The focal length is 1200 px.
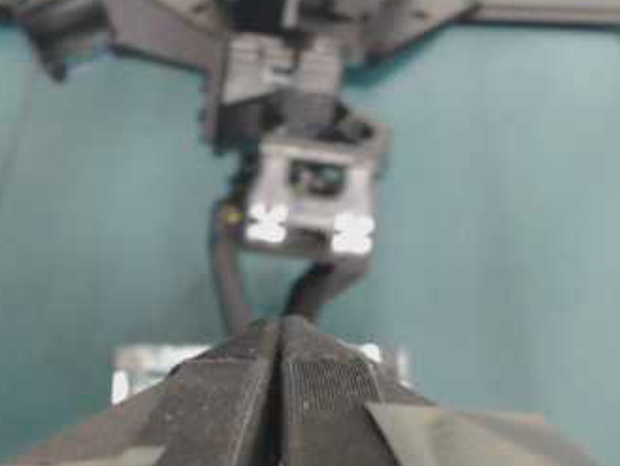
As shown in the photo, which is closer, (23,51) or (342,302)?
(342,302)

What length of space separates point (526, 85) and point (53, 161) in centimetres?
27.2

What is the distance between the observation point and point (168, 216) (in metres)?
0.601

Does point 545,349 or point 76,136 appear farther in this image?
point 76,136

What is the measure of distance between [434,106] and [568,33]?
12.3cm

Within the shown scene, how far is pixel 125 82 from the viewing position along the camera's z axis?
69.5cm

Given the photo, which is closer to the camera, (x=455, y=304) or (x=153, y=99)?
(x=455, y=304)

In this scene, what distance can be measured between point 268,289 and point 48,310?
101 millimetres

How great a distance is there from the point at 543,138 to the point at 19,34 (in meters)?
0.319

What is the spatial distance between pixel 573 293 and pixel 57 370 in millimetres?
239

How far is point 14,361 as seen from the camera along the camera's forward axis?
0.521 meters

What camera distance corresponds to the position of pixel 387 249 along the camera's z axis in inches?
22.95

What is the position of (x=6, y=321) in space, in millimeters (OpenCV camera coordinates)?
(-137, 40, 540)

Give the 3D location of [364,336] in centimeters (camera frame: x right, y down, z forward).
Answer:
(2.4, 4.6, 53.6)

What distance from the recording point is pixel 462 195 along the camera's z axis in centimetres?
61.7

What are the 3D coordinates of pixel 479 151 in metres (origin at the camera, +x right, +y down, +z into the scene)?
(0.091, -0.043, 0.648)

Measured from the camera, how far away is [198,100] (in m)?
0.681

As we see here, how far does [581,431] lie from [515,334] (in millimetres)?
60

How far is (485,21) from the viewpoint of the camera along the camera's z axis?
748 mm

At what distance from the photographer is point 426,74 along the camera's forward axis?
705mm

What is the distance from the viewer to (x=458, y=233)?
59.3 centimetres
